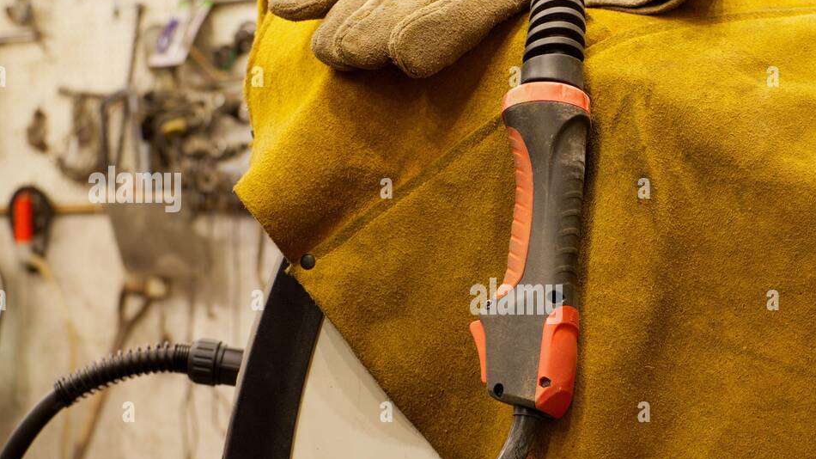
### Quick one: the coiled black cable at pixel (122, 370) nearer the lens than the black rubber grip at pixel (538, 250)?
No

### Kindly provide the distance between the surface at (411, 125) and the black rubber grip at pixel (538, 250). (in centimeters)
11.8 cm

### What is the distance between the camera and the surface at (375, 316)? (in centimeters)
49.2 cm

### i need the depth for the surface at (757, 140)
(in centimeters)
45.8 cm

